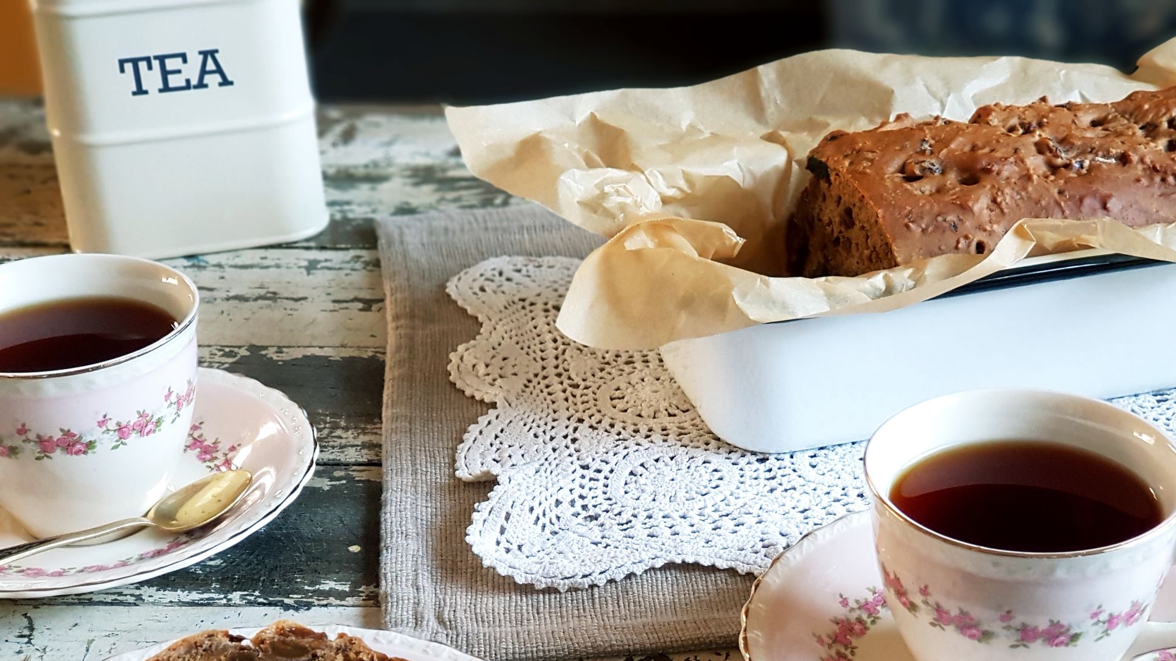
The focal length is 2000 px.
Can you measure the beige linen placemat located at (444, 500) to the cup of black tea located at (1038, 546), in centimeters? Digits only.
21.3
